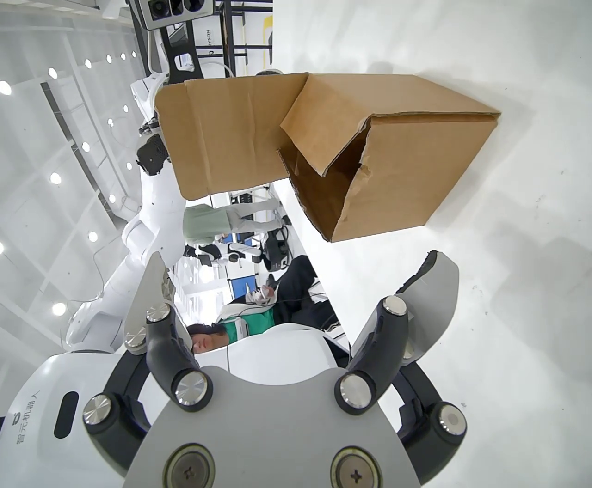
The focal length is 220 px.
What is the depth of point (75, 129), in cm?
392.2
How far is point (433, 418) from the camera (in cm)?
6.1
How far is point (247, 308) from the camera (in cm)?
117.2
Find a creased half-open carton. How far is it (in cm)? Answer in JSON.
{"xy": [371, 153], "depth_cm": 10.0}
